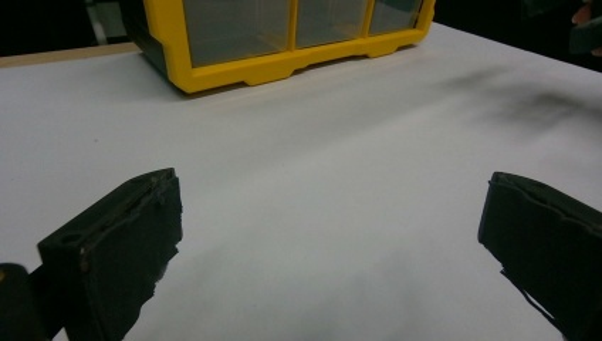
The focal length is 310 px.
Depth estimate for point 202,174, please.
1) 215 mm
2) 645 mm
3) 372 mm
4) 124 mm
1) 215 mm

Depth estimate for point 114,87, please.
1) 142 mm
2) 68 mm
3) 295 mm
3) 295 mm

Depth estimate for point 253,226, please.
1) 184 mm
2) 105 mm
1) 184 mm

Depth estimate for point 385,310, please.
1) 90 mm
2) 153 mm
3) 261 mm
2) 153 mm

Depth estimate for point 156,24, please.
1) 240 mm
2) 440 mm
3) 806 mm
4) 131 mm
1) 240 mm

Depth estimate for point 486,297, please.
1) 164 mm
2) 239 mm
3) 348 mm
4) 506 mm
1) 164 mm

